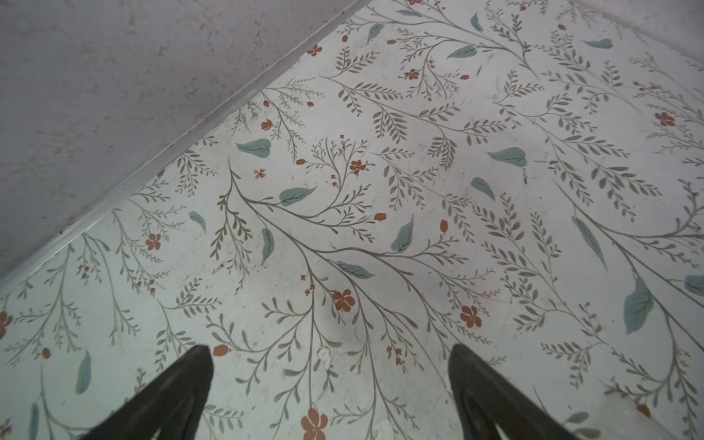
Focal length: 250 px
Looking through the camera, pixel (542,196) is about 19 cm away.
Of pixel (563,80) and pixel (215,91), the shallower in depth is pixel (563,80).
From the look of it, pixel (413,412) is 16 cm from the camera.
